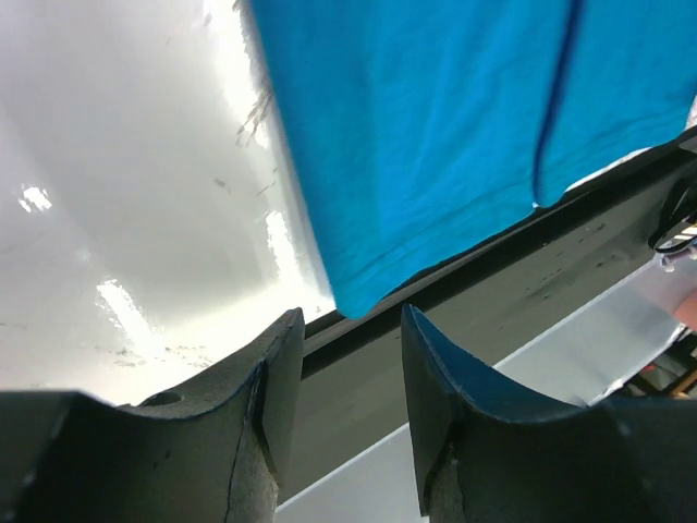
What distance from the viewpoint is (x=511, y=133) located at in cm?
17.7

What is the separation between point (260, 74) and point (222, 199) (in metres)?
0.04

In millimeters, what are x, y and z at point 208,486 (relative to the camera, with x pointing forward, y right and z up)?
(61, -21, -32)

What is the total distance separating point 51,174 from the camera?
10.0 cm

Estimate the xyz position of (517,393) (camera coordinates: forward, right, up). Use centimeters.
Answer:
(7.8, 3.0, -2.4)

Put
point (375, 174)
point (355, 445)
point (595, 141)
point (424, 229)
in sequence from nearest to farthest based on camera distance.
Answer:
point (375, 174)
point (424, 229)
point (595, 141)
point (355, 445)

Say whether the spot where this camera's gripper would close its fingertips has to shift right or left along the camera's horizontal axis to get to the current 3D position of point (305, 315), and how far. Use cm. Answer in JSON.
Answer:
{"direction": "left", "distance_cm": 1.9}

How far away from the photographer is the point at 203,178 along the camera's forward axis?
0.399ft

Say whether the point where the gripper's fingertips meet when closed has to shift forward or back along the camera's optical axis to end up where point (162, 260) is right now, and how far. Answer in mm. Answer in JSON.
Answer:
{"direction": "back", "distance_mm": 19}

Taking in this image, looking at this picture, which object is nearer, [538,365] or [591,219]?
[591,219]

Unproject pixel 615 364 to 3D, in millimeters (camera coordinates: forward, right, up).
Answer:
(633, 391, -151)

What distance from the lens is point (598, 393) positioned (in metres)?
0.70

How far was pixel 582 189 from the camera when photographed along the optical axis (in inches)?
10.30

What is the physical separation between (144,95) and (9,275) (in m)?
0.06

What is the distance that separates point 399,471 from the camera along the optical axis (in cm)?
36.9

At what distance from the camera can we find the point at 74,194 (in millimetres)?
106

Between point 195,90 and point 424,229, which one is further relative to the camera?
point 424,229

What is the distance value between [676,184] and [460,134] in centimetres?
26.6

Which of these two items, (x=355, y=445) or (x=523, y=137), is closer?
(x=523, y=137)

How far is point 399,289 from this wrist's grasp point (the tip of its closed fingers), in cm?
7.0

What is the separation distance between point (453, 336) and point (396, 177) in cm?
14.3

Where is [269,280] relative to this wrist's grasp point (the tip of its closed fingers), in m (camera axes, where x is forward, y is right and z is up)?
(0.010, -0.030, 0.012)

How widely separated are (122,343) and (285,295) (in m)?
0.06

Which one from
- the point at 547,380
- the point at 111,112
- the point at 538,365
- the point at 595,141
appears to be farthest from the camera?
the point at 547,380

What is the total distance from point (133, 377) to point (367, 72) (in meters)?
0.13

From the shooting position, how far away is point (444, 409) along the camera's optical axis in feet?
0.26

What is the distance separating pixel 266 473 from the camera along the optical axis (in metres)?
0.09
